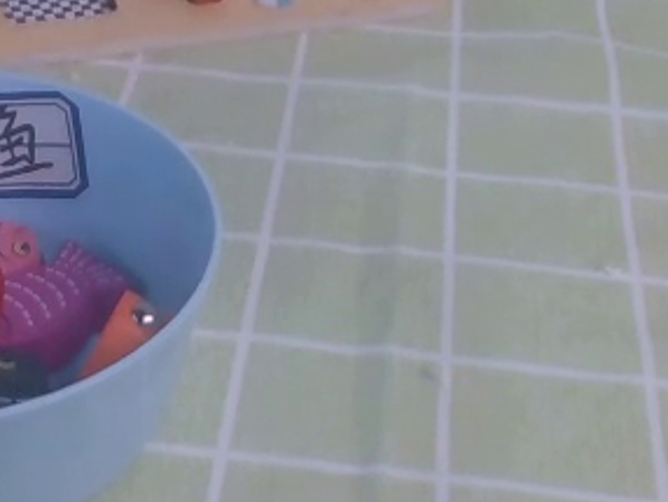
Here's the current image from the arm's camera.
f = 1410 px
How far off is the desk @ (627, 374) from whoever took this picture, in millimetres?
The camera is 342 millimetres from the desk @ (627, 374).
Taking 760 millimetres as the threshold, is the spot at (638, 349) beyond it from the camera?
No
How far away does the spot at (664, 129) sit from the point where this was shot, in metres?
Close to 0.435 metres.
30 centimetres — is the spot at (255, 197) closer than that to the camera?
No
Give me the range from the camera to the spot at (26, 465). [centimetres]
That's 27.1 centimetres.
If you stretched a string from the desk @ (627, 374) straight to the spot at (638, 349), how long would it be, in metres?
About 0.011 metres apart.
